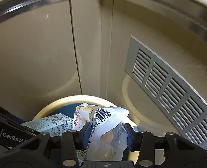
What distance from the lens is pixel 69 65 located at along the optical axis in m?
0.344

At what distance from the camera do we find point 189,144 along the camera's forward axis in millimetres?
65

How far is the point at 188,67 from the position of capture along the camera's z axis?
0.145 metres

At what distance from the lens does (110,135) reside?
124 mm

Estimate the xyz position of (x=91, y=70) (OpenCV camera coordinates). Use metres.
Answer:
(-0.036, -0.041, 0.406)

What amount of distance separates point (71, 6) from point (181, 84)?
254 millimetres

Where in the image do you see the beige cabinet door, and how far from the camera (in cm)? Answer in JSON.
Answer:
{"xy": [22, 57], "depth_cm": 24.7}

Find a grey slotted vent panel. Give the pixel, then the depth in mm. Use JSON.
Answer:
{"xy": [172, 97], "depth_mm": 192}

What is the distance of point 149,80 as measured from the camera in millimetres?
233

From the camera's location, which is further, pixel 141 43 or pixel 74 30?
pixel 74 30

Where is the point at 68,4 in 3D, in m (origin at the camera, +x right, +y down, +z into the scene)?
(-0.074, -0.167, 0.226)

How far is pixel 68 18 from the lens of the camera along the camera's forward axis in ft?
0.821

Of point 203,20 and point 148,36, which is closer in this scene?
point 203,20

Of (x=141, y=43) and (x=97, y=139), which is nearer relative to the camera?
(x=97, y=139)

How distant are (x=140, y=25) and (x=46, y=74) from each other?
0.253 metres

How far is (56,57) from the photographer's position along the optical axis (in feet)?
0.999

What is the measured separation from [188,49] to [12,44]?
1.010 ft

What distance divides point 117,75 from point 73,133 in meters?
0.258

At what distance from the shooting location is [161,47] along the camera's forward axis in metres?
0.177
